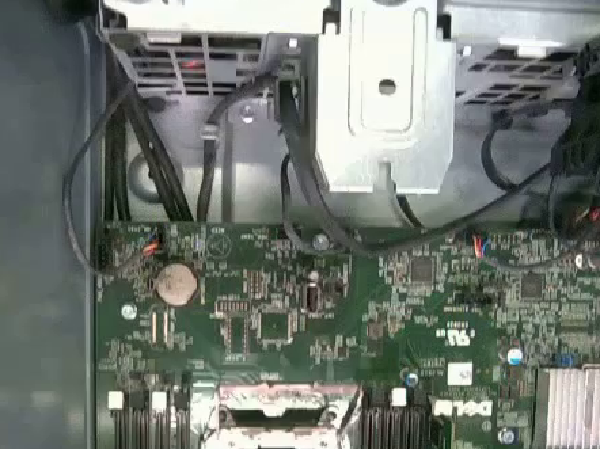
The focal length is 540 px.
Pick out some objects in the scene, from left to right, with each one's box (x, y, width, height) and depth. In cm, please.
black cable: [62, 83, 71, 195]; 25.3 cm
black cable: [105, 47, 27, 174]; 27.4 cm
black cable: [125, 91, 66, 130]; 28.2 cm
black cable: [197, 73, 80, 149]; 26.3 cm
black cable: [281, 155, 48, 100]; 27.6 cm
black cable: [481, 100, 88, 91]; 28.7 cm

